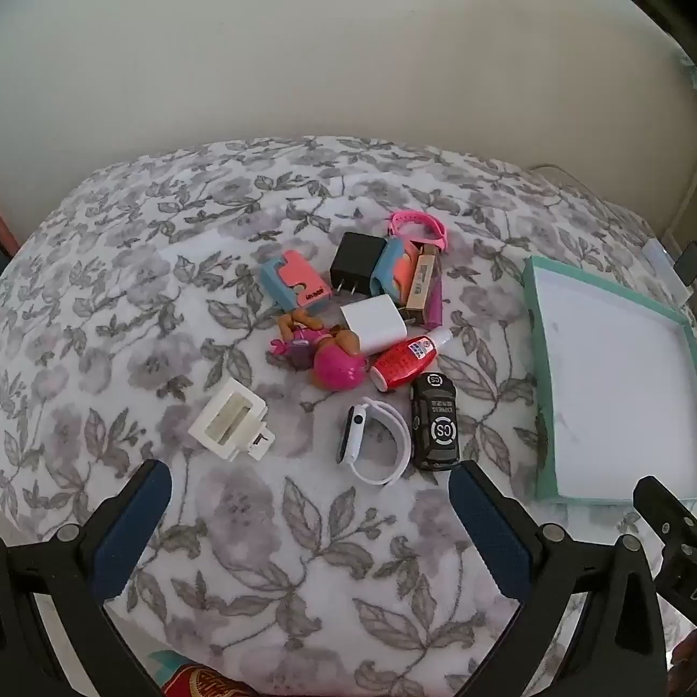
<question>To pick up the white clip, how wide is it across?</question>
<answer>5.5 centimeters</answer>
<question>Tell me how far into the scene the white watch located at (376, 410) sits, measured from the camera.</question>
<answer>It's 22.4 centimeters away.</answer>
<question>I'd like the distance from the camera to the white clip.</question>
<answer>I'd say 22.7 centimeters.</answer>
